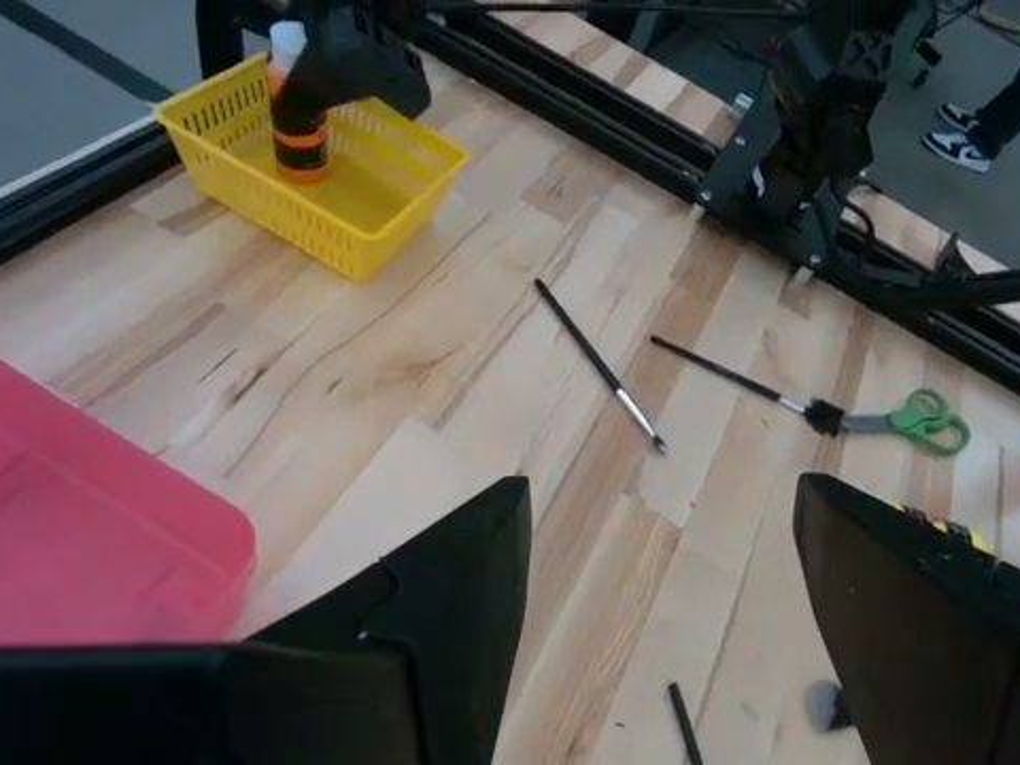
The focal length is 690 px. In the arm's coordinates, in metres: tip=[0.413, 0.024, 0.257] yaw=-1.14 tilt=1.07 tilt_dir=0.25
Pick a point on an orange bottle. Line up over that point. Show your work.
Orange bottle: at (296, 128)
Spot straight below the gripper: below the image
Gap right in the image ≈ -0.160 m
Gap up in the image ≈ 0.352 m
Image right, in the arm's axes = (cos(yaw), sin(yaw)) = (cos(-1.14), sin(-1.14)) = (0.418, -0.909)
Image up, in the arm's axes = (-sin(yaw), cos(yaw)) = (0.909, 0.418)
Move = gap right · image right + gap up · image up = -0.160 · (0.418, -0.909) + 0.352 · (0.909, 0.418) = (0.253, 0.293) m
Target = tip + move = (0.413, 0.024) + (0.253, 0.293) = (0.666, 0.317) m
Length of the move = √(0.253² + 0.293²) = 0.387 m
Lined up before the move (within 0.02 m)? 0.387 ≥ 0.02, so no
